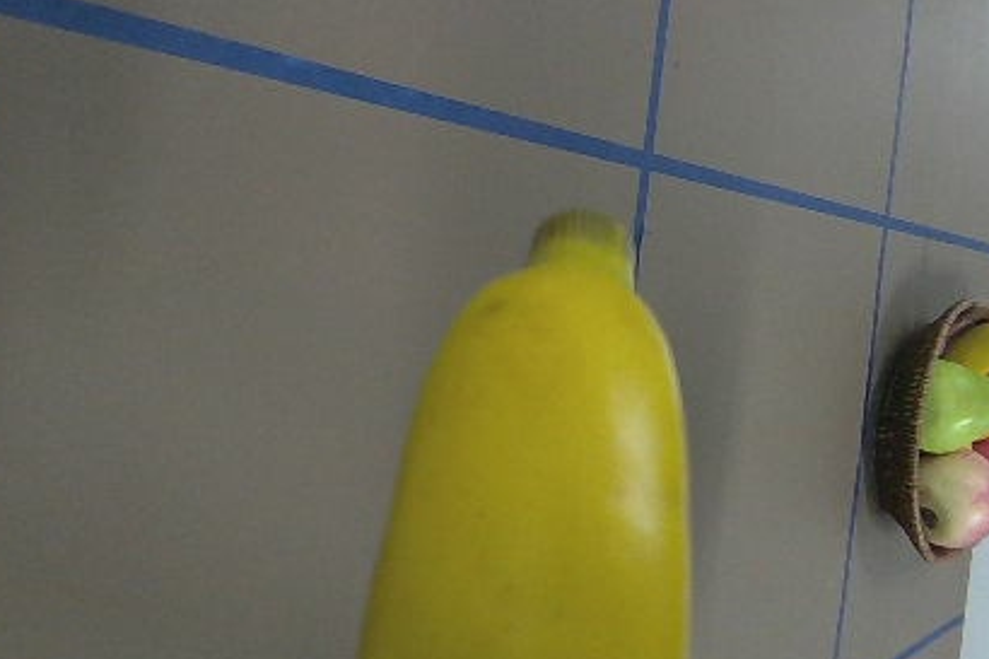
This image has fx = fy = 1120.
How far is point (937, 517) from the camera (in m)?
0.925
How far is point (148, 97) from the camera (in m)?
0.367
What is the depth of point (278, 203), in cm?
41.4
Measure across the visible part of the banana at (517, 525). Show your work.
Real size ≈ 3.4 cm
Opposite edges: (390, 514), (688, 541)
Size in pixels = sqrt((688 - 390)^2 + (541 - 514)^2) = 299 px
